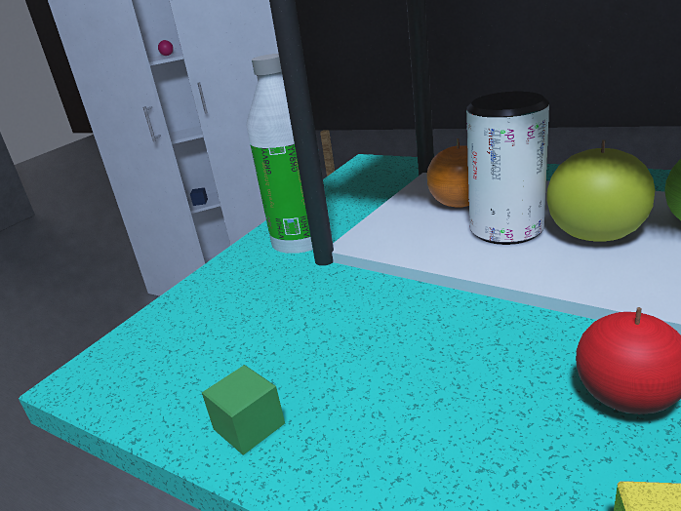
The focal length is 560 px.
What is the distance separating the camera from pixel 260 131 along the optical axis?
20.38 inches

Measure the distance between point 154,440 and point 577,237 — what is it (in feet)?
1.221

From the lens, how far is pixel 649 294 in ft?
1.373

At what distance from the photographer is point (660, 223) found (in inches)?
19.99

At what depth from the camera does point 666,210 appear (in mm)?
528

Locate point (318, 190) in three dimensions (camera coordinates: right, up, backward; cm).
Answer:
(-2.0, 5.9, -50.8)

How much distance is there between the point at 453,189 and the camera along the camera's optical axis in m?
0.561

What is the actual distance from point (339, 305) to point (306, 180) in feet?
0.379

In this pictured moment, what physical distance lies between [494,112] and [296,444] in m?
0.297

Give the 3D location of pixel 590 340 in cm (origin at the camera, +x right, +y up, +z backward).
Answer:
(14.4, -4.9, -33.1)

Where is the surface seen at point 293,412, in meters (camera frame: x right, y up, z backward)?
(-0.031, -0.104, -0.373)

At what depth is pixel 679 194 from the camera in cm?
47.0

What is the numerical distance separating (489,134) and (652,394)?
238 mm

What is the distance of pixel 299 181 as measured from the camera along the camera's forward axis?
1.772ft

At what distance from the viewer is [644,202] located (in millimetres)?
453

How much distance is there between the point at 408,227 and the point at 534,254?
0.128 meters

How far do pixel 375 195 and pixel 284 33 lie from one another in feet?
0.891

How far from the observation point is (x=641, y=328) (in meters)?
0.319
